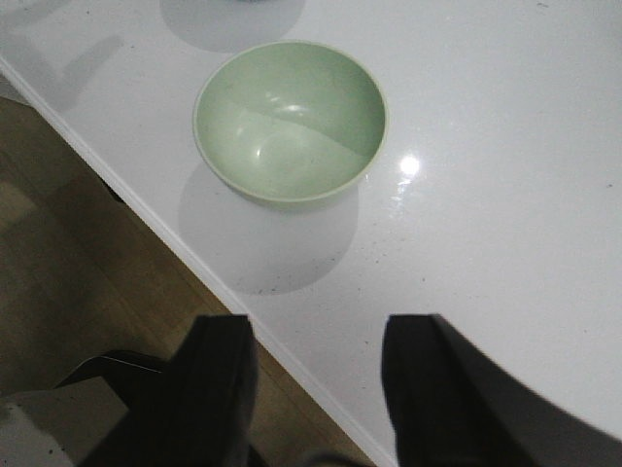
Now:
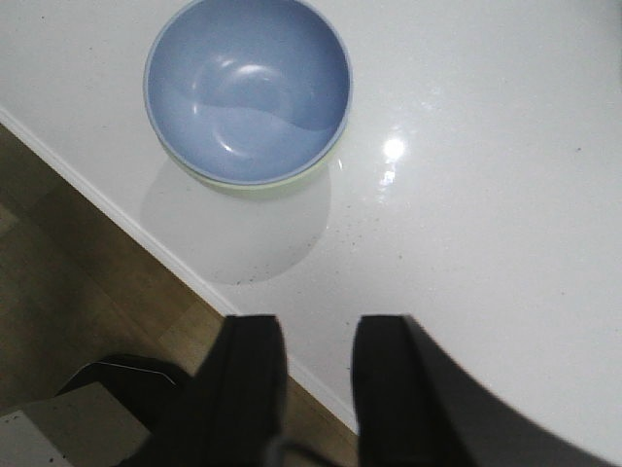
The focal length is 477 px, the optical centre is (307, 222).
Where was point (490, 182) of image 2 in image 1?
[518, 211]
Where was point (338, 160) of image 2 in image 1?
[367, 179]
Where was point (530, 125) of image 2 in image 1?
[561, 158]
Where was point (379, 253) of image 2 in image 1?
[402, 273]
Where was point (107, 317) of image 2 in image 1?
[114, 312]
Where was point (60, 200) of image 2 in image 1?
[78, 193]
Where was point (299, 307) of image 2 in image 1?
[319, 321]
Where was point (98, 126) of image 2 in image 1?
[134, 126]
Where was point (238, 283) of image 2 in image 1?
[260, 291]
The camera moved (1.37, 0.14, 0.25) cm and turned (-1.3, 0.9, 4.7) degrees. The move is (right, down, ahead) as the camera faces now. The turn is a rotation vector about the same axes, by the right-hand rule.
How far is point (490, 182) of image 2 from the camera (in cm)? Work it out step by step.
Match in image 1: (518, 211)
Lens distortion: small
Without the rotation = (518, 211) rotated by (1.3, -0.9, -4.7) degrees = (507, 183)
Shift in x = 507 - 490 = 17 px
Pixels from centre = 507 - 307 = 200 px
Depth = (focal length · move right - pixels from centre · move ahead) / shift = (477 · 1.37 - 200 · 0.25) / 17 = (653.49 - 50) / 17 = 603.49 / 17 = 35.5 cm
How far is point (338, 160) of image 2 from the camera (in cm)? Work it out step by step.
Match in image 1: (367, 179)
Lens distortion: small
Without the rotation = (367, 179) rotated by (1.3, -0.9, -4.7) degrees = (355, 164)
Shift in x = 355 - 338 = 17 px
Pixels from centre = 355 - 307 = 48 px
Depth = (focal length · move right - pixels from centre · move ahead) / shift = (477 · 1.37 - 48 · 0.25) / 17 = (653.49 - 12) / 17 = 641.49 / 17 = 37.7 cm
